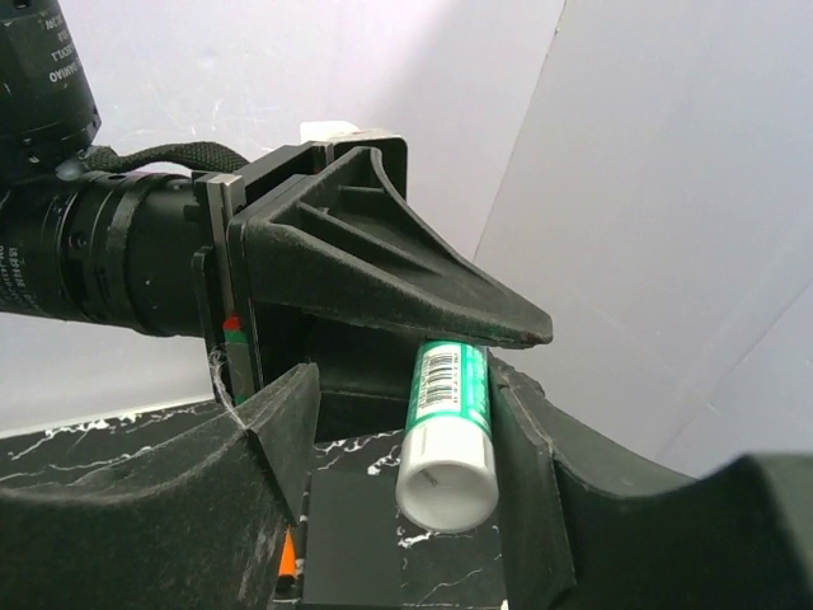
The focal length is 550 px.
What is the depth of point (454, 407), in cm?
11.7
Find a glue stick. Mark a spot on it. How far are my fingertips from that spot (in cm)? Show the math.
Where the fingertips would meet: at (398, 376), depth ~ 14.9 cm
Glue stick: at (447, 433), depth ~ 11.0 cm
Forward = object depth - fingertip depth = 11.0 - 14.9 = -3.9 cm
Right of the fingertips ~ 1.2 cm
Down from the fingertips ~ 0.7 cm
Straight-line distance = sqrt(forward**2 + right**2 + down**2) = sqrt((-3.9)**2 + 1.2**2 + 0.7**2) = 4.1 cm
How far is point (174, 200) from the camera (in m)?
0.179
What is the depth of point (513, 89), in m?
0.734
